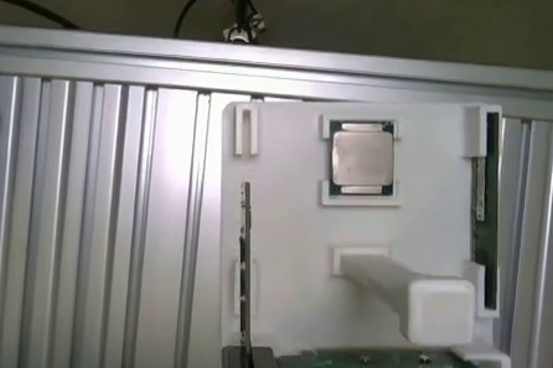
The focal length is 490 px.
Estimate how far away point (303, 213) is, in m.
0.36
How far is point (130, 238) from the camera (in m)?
0.36
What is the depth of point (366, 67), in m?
0.36
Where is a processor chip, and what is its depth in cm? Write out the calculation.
Pixel: (363, 145)
Edge pixels: (362, 123), (362, 193)
Size in the image = 193 - 123 = 70 px
Actual size ~ 5.0 cm
Distance = focal length * actual size / size in the image = 490 * 5.0 / 70 = 35.0 cm
